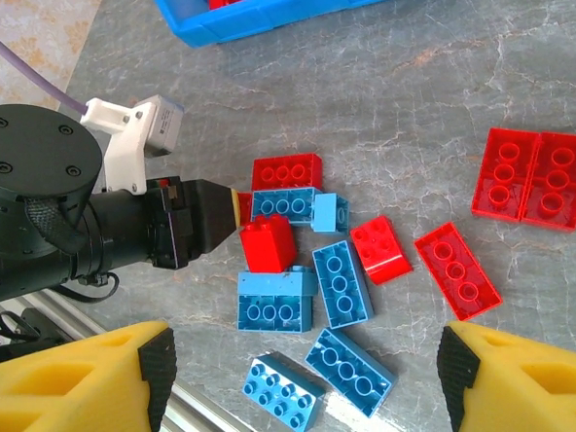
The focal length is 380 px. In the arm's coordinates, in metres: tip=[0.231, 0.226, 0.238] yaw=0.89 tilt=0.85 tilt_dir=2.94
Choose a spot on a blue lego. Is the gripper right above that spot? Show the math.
Blue lego: pixel (353, 373)
Going straight down, the gripper lands at: (443, 315)
Offset right in the image ≈ -0.065 m
Offset up in the image ≈ -0.041 m
Image right, in the arm's axes = (cos(yaw), sin(yaw)) = (cos(0.89), sin(0.89)) = (0.629, 0.777)
Image up, in the arm's axes = (-sin(yaw), cos(yaw)) = (-0.777, 0.629)
Move = offset right * image right + offset up * image up = -0.065 * (0.629, 0.777) + (-0.041) * (-0.777, 0.629) = (-0.009, -0.076) m
Goal = tip + move = (0.231, 0.226) + (-0.009, -0.076) = (0.222, 0.150) m
Distance to move = sqrt((-0.009)^2 + (-0.076)^2) = 0.077 m
Lined up (within 0.02 m)? 0.077 >= 0.02, so no
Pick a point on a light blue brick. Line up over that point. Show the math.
Light blue brick: pixel (299, 281)
Going straight down, the gripper lands at: (443, 315)
Offset right in the image ≈ -0.105 m
Offset up in the image ≈ 0.026 m
Image right, in the arm's axes = (cos(yaw), sin(yaw)) = (cos(0.89), sin(0.89)) = (0.629, 0.777)
Image up, in the arm's axes = (-sin(yaw), cos(yaw)) = (-0.777, 0.629)
Move = offset right * image right + offset up * image up = -0.105 * (0.629, 0.777) + 0.026 * (-0.777, 0.629) = (-0.086, -0.065) m
Goal = tip + move = (0.231, 0.226) + (-0.086, -0.065) = (0.145, 0.161) m
Distance to move = sqrt((-0.086)^2 + (-0.065)^2) = 0.108 m
Lined up before the move (within 0.02 m)? 0.108 >= 0.02, so no
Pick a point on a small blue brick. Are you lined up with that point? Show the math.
Small blue brick: pixel (275, 387)
Going straight down, the gripper lands at: (443, 315)
Offset right in the image ≈ -0.134 m
Offset up in the image ≈ -0.058 m
Image right, in the arm's axes = (cos(yaw), sin(yaw)) = (cos(0.89), sin(0.89)) = (0.629, 0.777)
Image up, in the arm's axes = (-sin(yaw), cos(yaw)) = (-0.777, 0.629)
Move = offset right * image right + offset up * image up = -0.134 * (0.629, 0.777) + (-0.058) * (-0.777, 0.629) = (-0.039, -0.141) m
Goal = tip + move = (0.231, 0.226) + (-0.039, -0.141) = (0.192, 0.085) m
Distance to move = sqrt((-0.039)^2 + (-0.141)^2) = 0.146 m
Lined up (within 0.02 m)? 0.146 >= 0.02, so no
